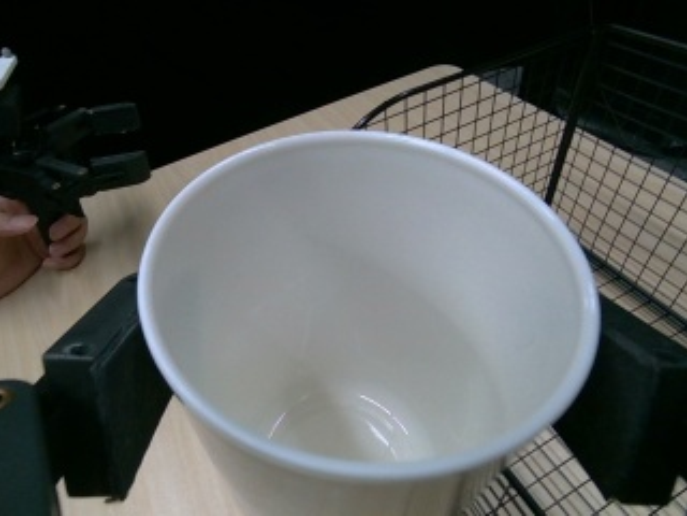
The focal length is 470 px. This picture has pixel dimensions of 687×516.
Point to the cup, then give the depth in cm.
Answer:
[372,323], 12.1 cm

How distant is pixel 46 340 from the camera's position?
357mm

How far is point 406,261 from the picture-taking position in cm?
10.2

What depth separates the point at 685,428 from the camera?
0.217ft

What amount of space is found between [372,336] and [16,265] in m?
0.401

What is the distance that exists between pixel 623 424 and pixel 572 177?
425 millimetres

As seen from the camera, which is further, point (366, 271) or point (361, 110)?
point (361, 110)

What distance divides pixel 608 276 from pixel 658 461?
1.089 ft

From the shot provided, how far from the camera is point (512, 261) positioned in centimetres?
8.6

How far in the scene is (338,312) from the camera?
0.392 ft

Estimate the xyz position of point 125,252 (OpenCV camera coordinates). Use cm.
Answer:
(-20.7, -0.5, 42.4)

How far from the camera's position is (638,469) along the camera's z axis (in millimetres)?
69

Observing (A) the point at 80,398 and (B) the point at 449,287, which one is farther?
(B) the point at 449,287

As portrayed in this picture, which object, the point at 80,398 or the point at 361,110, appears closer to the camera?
the point at 80,398

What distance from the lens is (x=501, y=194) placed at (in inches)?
3.22

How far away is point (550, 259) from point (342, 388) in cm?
7.9

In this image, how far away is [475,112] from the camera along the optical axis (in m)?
0.533

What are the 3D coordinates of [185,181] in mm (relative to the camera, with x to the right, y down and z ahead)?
(-173, -83, 495)
